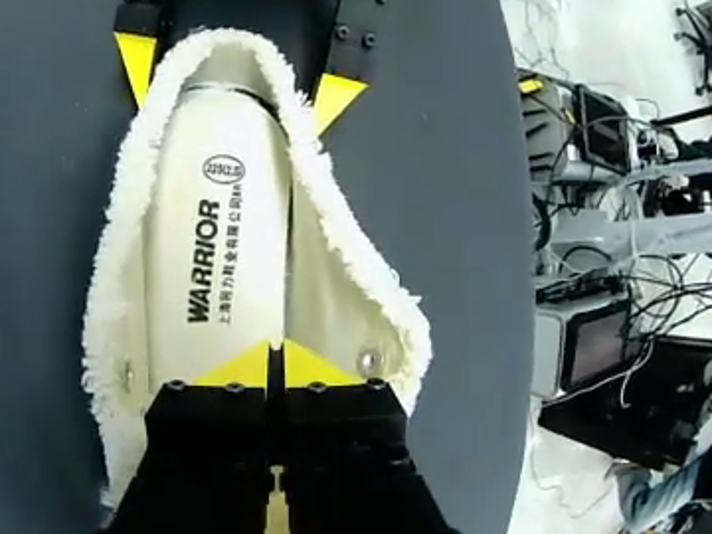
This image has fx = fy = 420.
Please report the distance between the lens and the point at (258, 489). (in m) 0.067 metres
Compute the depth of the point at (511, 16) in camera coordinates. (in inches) 49.6 inches
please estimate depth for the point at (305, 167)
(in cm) 14.2 centimetres
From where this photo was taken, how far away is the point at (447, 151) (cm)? 22.7 centimetres
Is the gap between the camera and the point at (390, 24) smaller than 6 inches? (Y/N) N
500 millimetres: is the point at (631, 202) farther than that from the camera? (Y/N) Y
